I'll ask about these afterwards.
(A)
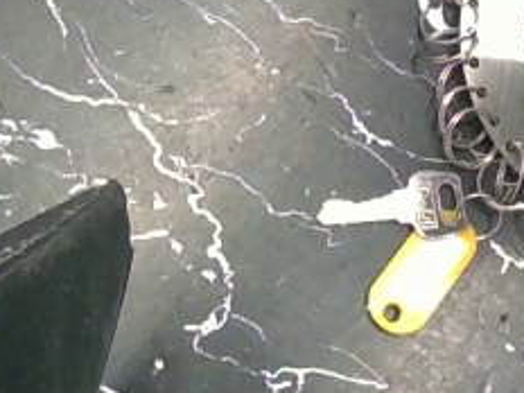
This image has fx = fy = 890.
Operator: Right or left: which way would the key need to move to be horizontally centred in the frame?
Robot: left
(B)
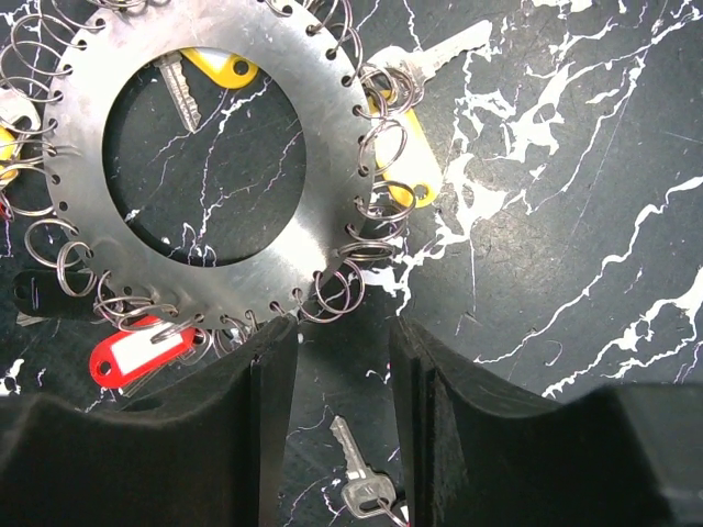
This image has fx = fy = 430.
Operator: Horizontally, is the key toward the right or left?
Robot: left
